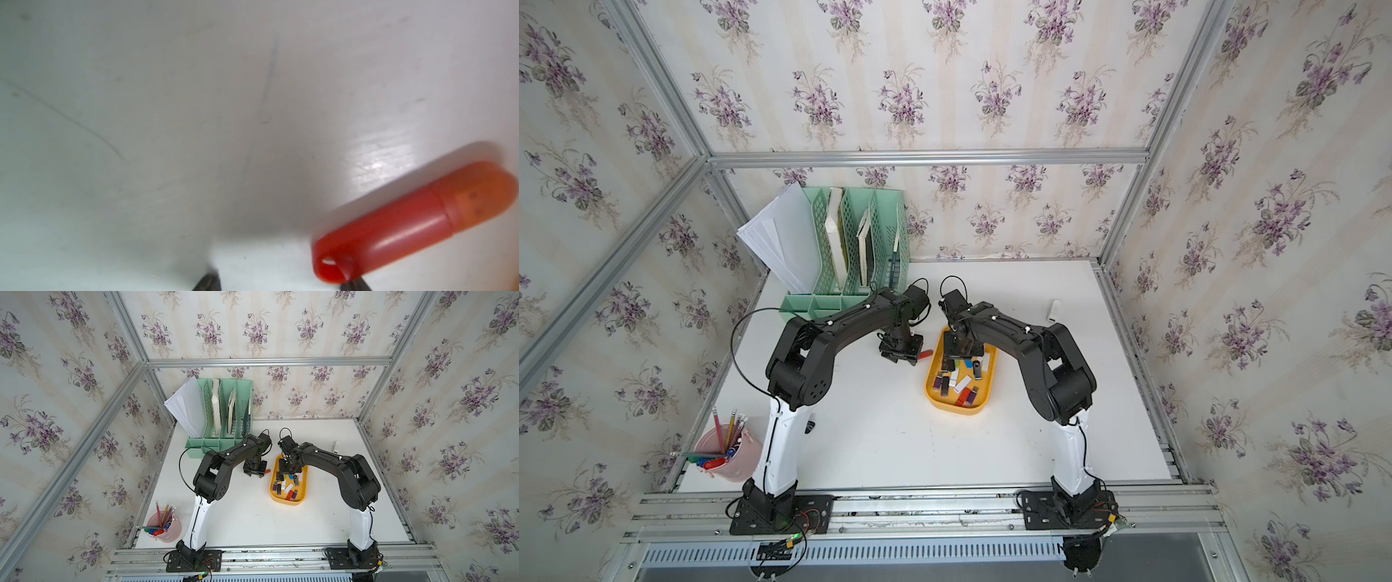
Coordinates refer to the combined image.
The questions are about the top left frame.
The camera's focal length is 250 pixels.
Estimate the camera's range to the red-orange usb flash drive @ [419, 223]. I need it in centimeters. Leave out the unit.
7.3
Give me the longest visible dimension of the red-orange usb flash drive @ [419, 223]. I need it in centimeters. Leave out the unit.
6.4
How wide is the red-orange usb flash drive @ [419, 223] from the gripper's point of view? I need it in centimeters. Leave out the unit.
1.7
